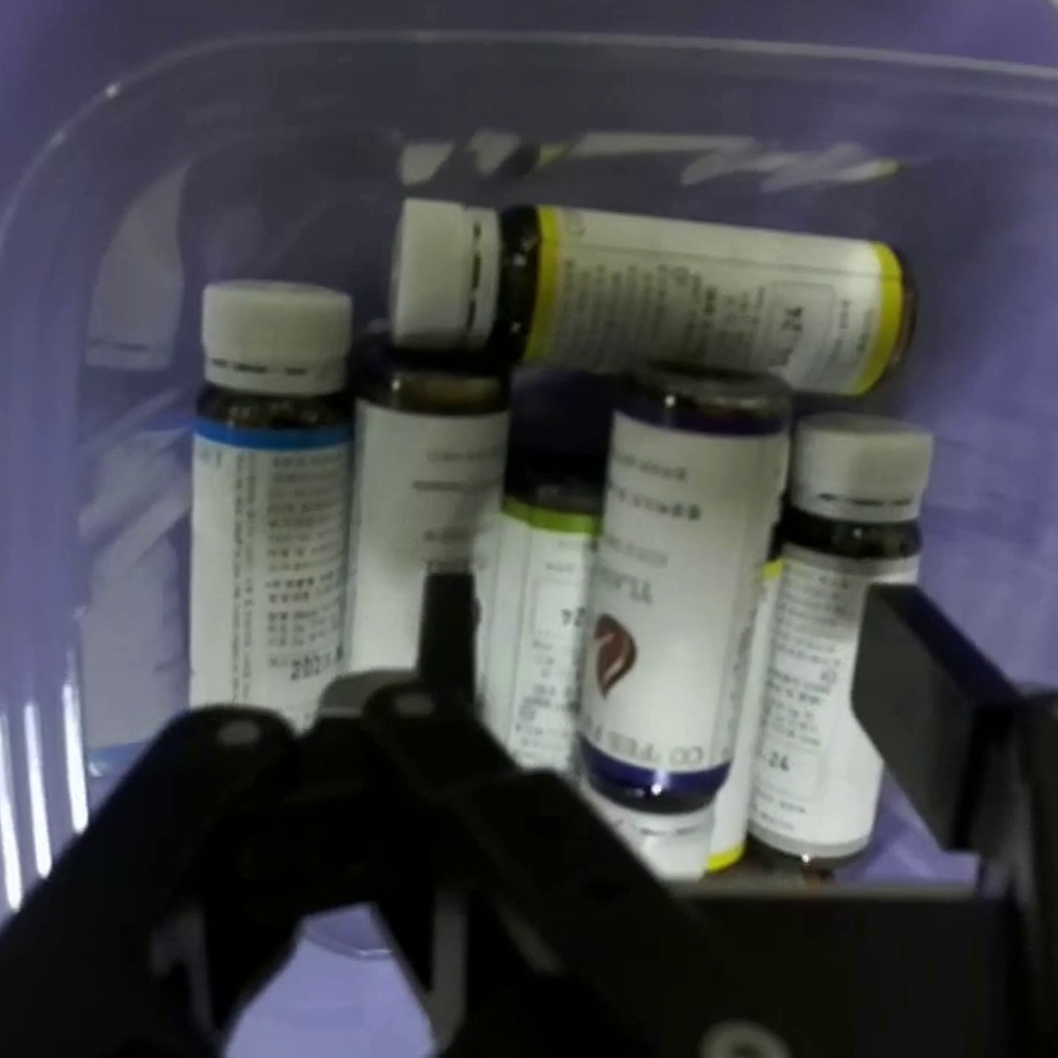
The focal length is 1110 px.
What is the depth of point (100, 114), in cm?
16.7
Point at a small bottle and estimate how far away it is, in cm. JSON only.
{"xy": [531, 282], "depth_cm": 15.7}
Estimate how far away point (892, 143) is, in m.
0.184
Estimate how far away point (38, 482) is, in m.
0.182
